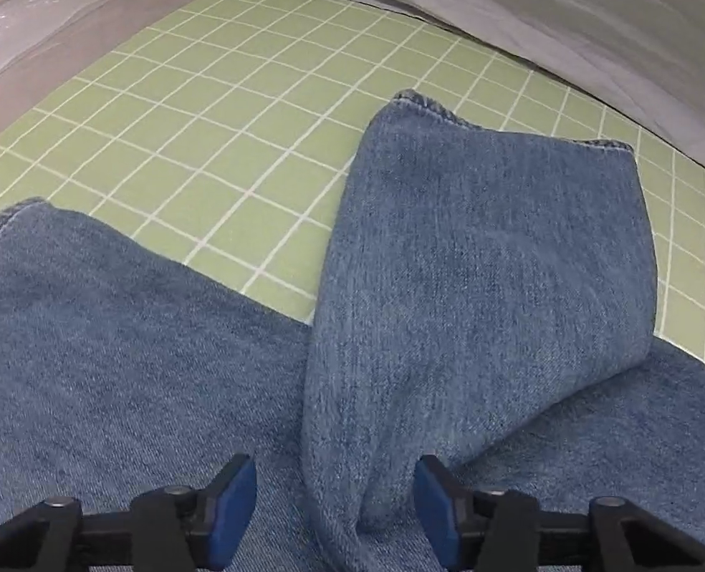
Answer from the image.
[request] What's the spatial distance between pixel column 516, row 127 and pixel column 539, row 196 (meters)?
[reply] 0.103 meters
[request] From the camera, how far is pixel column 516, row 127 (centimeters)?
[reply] 39.6 centimeters
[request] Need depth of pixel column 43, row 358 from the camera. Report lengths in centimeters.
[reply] 23.1 centimeters
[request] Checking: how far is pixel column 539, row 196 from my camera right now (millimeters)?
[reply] 321 millimeters
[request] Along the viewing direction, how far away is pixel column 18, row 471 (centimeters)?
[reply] 19.5 centimeters
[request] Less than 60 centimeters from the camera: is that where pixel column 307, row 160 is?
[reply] Yes
